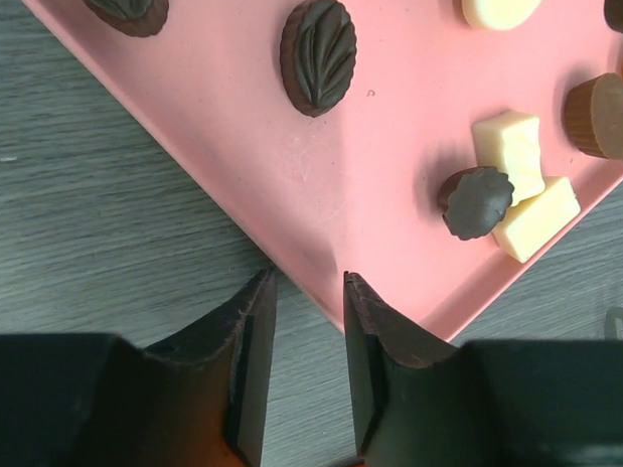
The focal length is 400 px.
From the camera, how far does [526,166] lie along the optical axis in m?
0.16

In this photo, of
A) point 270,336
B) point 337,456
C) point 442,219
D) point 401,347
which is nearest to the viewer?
point 401,347

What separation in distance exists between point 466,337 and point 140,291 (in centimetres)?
15.3

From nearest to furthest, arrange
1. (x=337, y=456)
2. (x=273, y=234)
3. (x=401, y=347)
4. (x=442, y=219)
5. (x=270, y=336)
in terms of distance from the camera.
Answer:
(x=401, y=347) → (x=270, y=336) → (x=273, y=234) → (x=442, y=219) → (x=337, y=456)

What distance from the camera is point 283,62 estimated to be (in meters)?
0.13

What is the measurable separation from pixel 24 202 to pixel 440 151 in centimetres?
15.0

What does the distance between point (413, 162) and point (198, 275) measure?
95 millimetres

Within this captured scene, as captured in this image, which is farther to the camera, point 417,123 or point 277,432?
point 277,432

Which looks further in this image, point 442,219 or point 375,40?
point 442,219

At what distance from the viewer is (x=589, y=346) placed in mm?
34

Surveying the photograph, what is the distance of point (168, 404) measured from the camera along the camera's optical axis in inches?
1.97

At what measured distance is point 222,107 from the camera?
13.2 centimetres

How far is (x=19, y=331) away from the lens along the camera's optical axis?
0.438 feet

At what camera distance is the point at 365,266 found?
0.17 meters

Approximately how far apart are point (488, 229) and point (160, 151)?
0.12 metres

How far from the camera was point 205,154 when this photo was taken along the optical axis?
133 millimetres

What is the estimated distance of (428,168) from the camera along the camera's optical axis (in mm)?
162

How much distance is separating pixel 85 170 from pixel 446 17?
0.14 meters

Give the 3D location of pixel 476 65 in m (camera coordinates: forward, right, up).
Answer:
(0.155, 0.066, 0.067)

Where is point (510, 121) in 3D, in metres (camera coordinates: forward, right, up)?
(0.153, 0.078, 0.044)

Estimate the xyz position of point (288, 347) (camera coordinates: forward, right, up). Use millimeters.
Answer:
(167, -10, -48)

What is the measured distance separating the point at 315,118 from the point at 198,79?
0.136 feet

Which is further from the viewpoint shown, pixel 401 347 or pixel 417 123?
pixel 417 123
